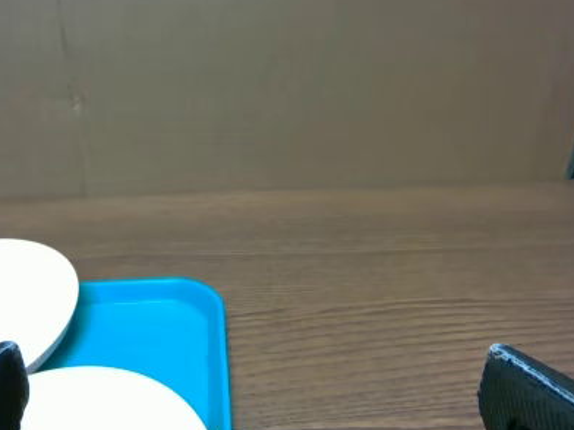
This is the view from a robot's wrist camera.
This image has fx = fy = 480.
Operator: Can you tell how far the point at (548, 40) is from the camera in cm?
Robot: 58.6 centimetres
Operator: Please determine how far apart the point at (177, 148) and the point at (450, 146) are. Report lengths in cm.
Robot: 35.5 centimetres
Operator: distance from the point at (548, 40) to the point at (195, 427) in cm?
Robot: 58.7 centimetres
Operator: How far from the point at (464, 111) is the point at (160, 82) in cm?
Robot: 38.4 centimetres
Operator: What distance is the point at (135, 240) from the camera at in cm?
Robot: 50.7 centimetres
Operator: Looking at this photo, what's the depth of the point at (464, 111) in cm?
Robot: 61.6 centimetres
Operator: Is the point at (195, 427) nearer to the camera than the point at (177, 148), or the other way round?
Robot: the point at (195, 427)
Operator: Find the distance between the point at (160, 82) and the camera. Report lengths in cm.
Robot: 56.2 centimetres
